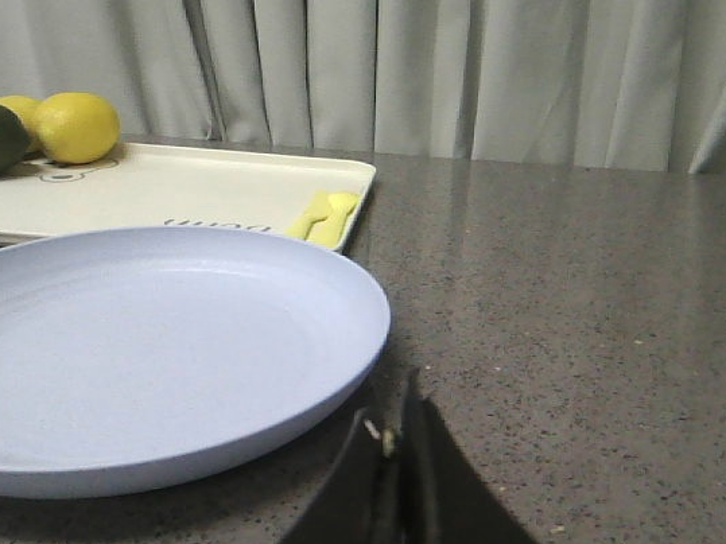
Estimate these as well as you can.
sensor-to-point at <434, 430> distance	10.1 cm.
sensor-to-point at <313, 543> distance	7.4 cm.
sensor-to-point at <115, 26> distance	74.3 cm.
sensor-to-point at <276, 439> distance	23.1 cm.
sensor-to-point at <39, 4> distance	74.5 cm.
